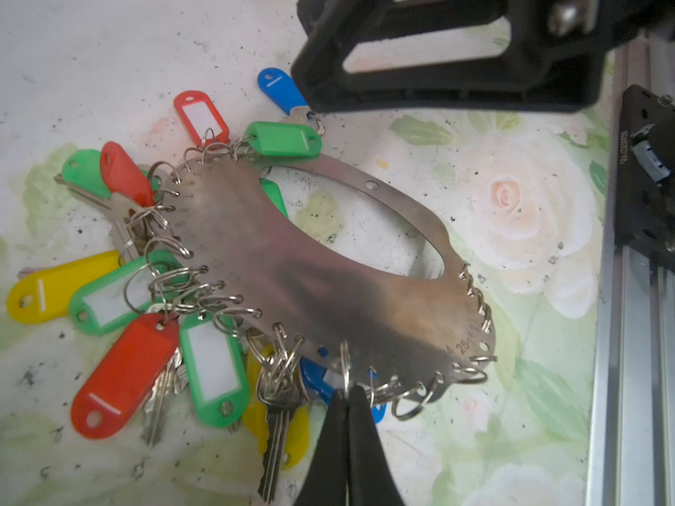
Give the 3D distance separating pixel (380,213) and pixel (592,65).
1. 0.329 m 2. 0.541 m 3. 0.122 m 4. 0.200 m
3
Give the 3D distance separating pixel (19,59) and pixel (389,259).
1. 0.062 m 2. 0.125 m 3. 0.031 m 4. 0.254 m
4
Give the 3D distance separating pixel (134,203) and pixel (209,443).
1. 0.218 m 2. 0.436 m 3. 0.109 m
3
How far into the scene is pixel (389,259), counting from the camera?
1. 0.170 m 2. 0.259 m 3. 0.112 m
1
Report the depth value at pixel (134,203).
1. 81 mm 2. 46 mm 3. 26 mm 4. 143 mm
4
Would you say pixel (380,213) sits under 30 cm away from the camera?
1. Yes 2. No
1
